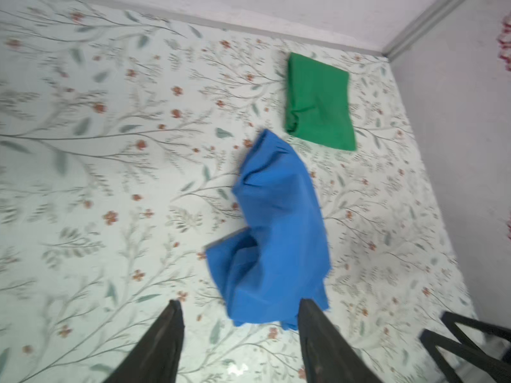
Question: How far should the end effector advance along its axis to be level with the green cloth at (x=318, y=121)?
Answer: About 13.9 inches.

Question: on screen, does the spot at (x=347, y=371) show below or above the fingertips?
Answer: In the picture, the spot at (x=347, y=371) is below the fingertips.

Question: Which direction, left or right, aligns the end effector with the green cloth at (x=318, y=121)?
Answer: Right, judging by the image.

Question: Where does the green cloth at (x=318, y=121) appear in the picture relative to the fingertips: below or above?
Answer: The green cloth at (x=318, y=121) appears above the fingertips in the picture.

